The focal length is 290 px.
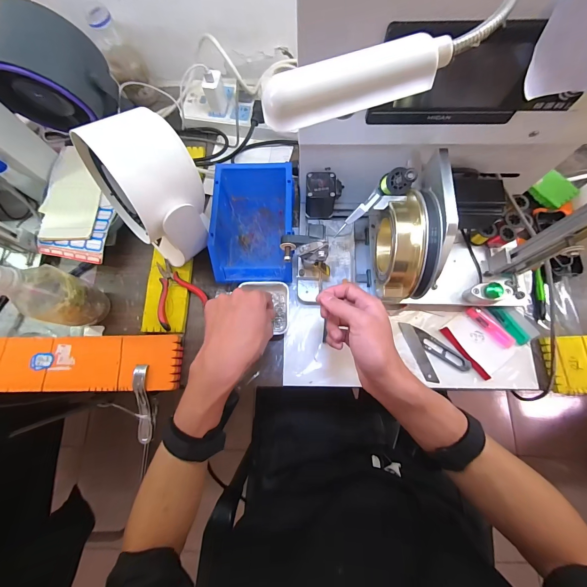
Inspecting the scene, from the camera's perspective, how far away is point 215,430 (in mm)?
329

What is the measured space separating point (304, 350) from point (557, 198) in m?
0.48

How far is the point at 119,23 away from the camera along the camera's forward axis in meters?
0.51

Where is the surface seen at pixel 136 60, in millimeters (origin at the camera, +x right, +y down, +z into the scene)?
(-299, -445, 559)

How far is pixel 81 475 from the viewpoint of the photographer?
112.9 cm

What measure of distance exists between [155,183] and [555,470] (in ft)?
4.63

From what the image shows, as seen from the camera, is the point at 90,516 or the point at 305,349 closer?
the point at 305,349

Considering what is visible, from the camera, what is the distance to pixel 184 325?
478 millimetres

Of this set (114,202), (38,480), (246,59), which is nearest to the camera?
(114,202)

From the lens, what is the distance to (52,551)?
26.96 inches

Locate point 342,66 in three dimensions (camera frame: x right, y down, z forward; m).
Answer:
(0.021, -0.096, 0.124)

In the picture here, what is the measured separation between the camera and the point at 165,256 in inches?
19.44

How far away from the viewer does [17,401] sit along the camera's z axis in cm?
55.6

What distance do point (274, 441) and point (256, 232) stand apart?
0.38 meters

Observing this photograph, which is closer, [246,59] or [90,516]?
[246,59]

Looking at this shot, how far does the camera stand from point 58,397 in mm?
643

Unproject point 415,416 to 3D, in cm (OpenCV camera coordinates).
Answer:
(12.2, 12.3, 29.4)

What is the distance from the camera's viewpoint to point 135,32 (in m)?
0.53

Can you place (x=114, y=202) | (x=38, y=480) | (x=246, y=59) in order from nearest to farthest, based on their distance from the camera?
1. (x=114, y=202)
2. (x=246, y=59)
3. (x=38, y=480)

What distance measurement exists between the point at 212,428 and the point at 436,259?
0.964 ft

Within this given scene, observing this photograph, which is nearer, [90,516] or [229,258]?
[229,258]

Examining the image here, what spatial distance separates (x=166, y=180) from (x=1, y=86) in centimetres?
32.4

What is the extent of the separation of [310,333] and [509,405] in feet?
3.13
